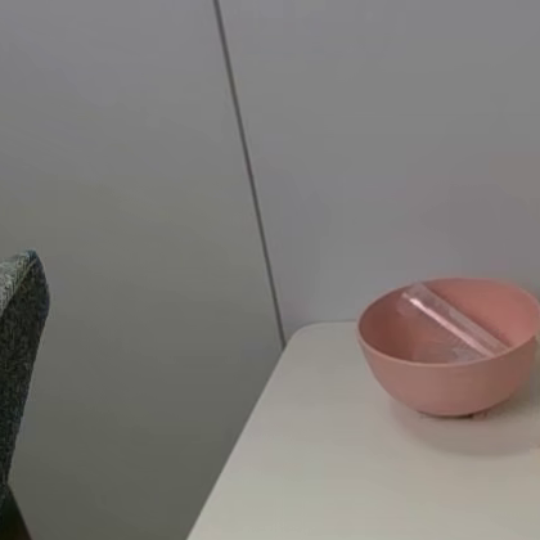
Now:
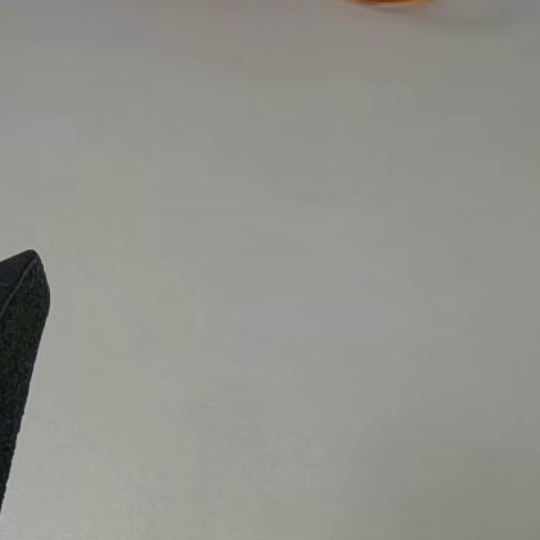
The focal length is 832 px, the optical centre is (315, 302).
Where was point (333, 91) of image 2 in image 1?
out of view
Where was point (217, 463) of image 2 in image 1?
out of view
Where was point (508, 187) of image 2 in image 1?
out of view
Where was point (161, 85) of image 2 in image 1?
out of view
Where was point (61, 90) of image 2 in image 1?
out of view
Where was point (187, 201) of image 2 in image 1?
out of view
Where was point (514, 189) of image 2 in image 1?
out of view
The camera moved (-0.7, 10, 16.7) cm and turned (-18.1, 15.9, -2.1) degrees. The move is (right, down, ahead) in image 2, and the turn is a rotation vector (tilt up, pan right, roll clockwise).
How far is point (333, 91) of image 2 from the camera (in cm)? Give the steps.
Same point in image 1: out of view, so can't triangulate
Depth by eye ~ 38.6 cm
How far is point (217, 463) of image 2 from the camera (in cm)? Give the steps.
Same point in image 1: out of view, so can't triangulate
Depth by eye ~ 24.5 cm
